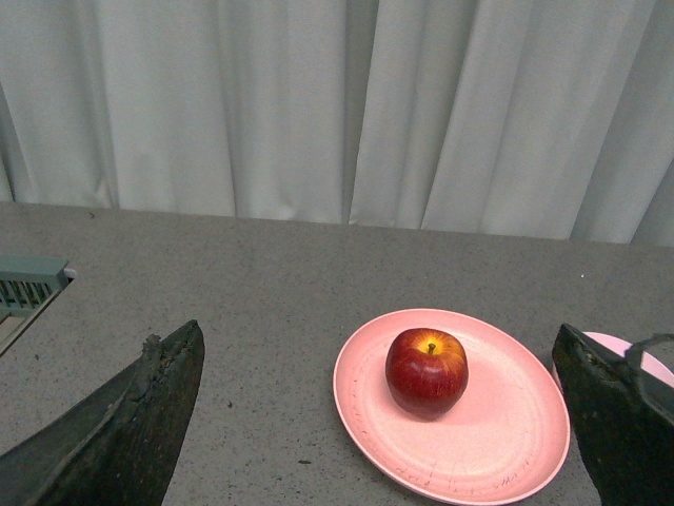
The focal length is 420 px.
Tell me where the apple is, measured from the fingertips: x, y, z in centimeters, camera axes x right, y down, z forward. Answer: (7.1, 7.5, 27.4)
